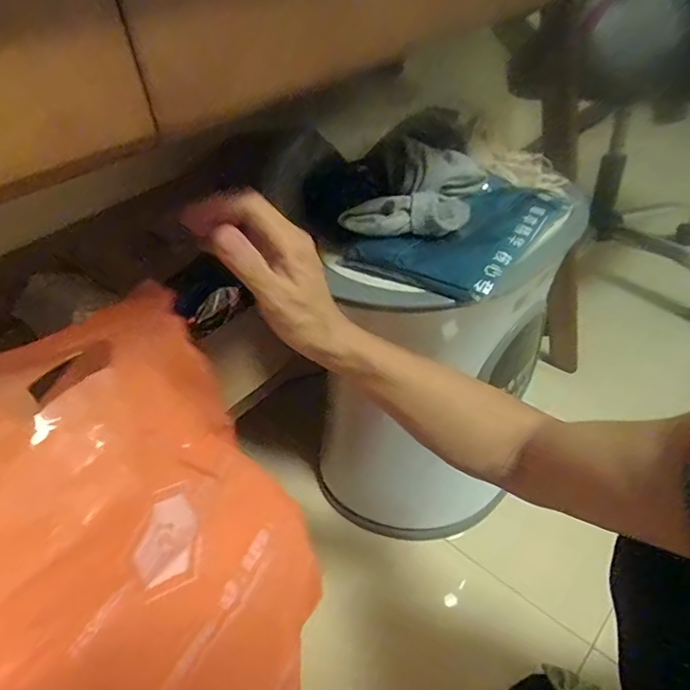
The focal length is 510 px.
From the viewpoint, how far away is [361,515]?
800mm

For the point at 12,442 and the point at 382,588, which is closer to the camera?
the point at 12,442

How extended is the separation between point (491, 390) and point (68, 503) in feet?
1.066

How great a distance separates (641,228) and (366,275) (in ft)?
3.770

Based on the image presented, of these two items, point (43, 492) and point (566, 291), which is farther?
point (566, 291)

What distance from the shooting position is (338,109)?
0.625 m

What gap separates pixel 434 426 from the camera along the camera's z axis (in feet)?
1.356

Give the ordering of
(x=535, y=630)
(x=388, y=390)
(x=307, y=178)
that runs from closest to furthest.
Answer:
(x=388, y=390) < (x=307, y=178) < (x=535, y=630)

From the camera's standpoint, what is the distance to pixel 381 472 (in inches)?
30.81

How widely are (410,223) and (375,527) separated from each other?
1.509 ft

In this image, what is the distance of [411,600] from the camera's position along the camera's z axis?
74.2 centimetres

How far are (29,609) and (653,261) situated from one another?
1.517m

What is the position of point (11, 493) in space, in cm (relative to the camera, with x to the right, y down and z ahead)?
(-20.1, 9.0, 30.9)

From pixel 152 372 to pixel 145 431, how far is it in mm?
44

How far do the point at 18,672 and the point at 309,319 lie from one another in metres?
0.271

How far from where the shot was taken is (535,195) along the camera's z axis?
58.4 cm

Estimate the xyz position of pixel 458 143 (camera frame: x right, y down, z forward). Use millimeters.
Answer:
(171, -304, 773)

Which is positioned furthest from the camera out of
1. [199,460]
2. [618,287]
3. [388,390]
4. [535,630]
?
[618,287]

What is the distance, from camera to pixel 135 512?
0.368 metres

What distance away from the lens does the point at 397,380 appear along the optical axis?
39.0 centimetres

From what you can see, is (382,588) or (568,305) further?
(568,305)

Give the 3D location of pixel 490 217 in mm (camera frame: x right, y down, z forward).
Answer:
(162, -141, 570)

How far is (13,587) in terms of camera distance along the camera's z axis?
0.303 meters
